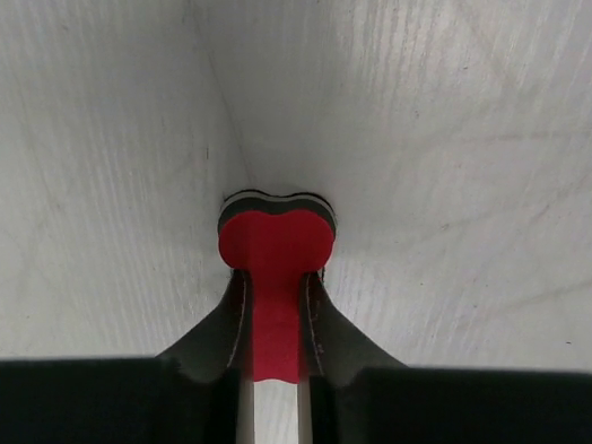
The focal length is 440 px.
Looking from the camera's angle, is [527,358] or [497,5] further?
[527,358]

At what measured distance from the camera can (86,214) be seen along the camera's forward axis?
14.9 centimetres

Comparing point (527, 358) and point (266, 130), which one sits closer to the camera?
point (266, 130)

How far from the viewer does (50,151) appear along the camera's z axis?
0.138 meters

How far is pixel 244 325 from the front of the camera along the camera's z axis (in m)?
0.097

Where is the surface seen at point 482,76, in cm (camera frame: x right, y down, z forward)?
(5.4, -4.2, 12.8)

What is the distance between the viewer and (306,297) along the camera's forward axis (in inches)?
4.63

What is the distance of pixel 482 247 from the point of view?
15.7cm

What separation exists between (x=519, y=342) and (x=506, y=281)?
1.32 inches

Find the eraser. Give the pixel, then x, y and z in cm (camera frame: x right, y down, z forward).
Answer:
[275,249], at (-0.7, 0.8, 13.8)

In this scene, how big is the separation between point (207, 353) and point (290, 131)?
7.7cm

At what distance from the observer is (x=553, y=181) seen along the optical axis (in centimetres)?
14.5

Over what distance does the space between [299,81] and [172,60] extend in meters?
0.037

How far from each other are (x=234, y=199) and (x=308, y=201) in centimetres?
2.4

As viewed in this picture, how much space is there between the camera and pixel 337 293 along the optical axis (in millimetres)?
167

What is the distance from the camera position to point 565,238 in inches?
6.13

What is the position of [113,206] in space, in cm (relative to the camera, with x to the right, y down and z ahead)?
(-6.2, -0.5, 14.8)

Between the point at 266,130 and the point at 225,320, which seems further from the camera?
the point at 266,130
